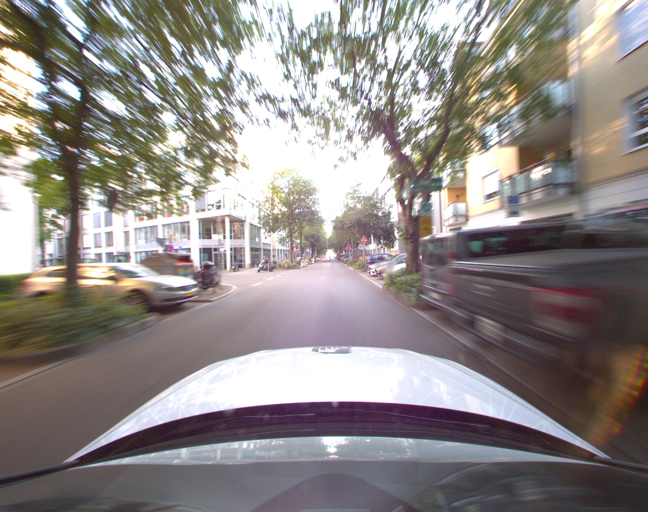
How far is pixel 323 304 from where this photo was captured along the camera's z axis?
24.8 feet

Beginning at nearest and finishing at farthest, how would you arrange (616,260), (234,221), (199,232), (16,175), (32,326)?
1. (616,260)
2. (32,326)
3. (16,175)
4. (199,232)
5. (234,221)

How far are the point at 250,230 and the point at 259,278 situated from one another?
18847mm

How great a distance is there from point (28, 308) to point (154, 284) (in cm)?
242

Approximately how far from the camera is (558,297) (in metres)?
2.07

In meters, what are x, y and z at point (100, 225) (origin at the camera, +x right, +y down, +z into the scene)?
(-35.62, -4.50, 37.85)

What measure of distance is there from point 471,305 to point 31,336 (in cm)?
728

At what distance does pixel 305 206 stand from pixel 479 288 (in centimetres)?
2688

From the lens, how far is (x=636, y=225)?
2894 mm

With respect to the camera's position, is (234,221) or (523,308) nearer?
(523,308)

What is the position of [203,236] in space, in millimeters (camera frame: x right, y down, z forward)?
(-16427, -2404, 31945)

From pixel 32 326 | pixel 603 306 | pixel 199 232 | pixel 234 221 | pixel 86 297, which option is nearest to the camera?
pixel 603 306

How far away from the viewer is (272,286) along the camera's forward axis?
12430 mm

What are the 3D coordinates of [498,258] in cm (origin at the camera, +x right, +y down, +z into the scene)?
(229, 5, 327)

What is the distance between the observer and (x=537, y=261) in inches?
93.2

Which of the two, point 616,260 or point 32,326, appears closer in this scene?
point 616,260

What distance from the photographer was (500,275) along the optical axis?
2.55m

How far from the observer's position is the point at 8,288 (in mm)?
8488

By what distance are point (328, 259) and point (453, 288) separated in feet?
210

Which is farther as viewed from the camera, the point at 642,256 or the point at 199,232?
the point at 199,232

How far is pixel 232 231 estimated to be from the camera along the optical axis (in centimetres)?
3222

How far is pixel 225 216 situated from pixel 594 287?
1228 inches

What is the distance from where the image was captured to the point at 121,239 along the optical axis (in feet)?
122
